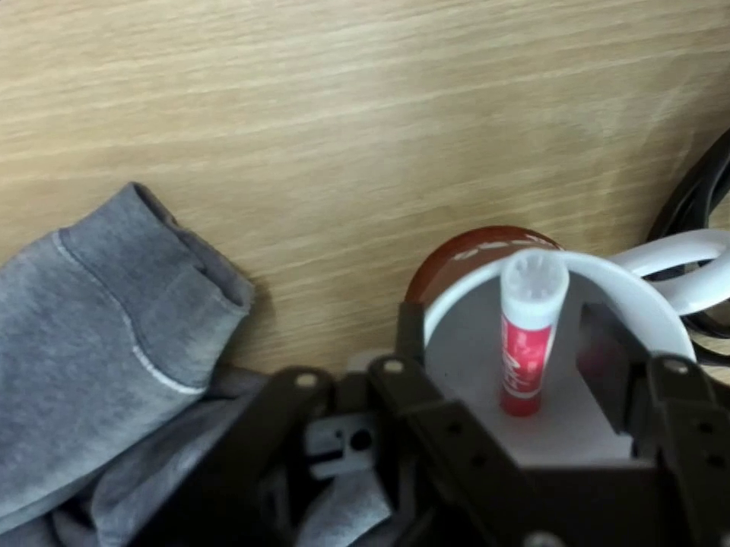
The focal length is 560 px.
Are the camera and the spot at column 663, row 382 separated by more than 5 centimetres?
Yes.
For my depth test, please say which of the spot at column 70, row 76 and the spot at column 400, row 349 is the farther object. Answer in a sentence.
The spot at column 70, row 76 is further away.
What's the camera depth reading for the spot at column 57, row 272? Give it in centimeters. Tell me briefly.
23.5 centimetres, roughly.
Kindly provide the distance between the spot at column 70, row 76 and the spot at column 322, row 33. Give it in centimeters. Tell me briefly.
roughly 11.1 centimetres
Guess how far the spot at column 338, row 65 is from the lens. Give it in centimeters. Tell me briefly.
24.4 centimetres.
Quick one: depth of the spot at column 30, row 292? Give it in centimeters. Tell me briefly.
Looks like 23.4 centimetres.
